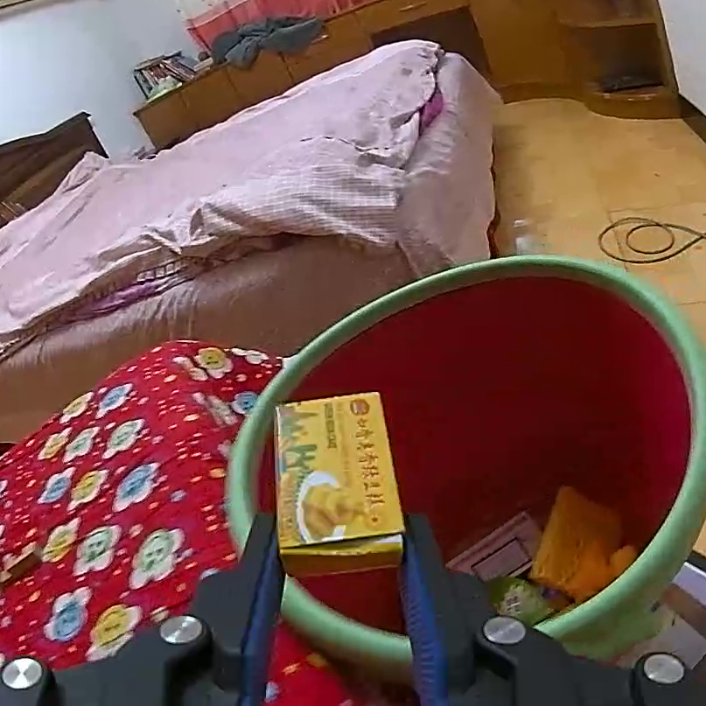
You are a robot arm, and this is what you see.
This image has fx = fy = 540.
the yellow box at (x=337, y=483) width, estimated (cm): 2.6
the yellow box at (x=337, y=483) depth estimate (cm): 11.9
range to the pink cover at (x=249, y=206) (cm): 79.5
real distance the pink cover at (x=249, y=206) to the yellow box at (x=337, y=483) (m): 0.757
